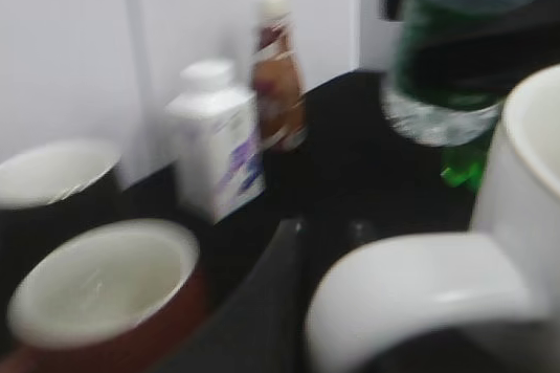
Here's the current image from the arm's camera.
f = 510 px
(1) Grasp planning: width of the bottle near <215, 122>, in inches? Number only.
Solution: 2.8
(2) What's the camera's distance to the bottle near <215, 122>, in inches? Number only.
Solution: 15.9
(3) What length does the bottle near <215, 122> have, in inches? Number only.
Solution: 5.1
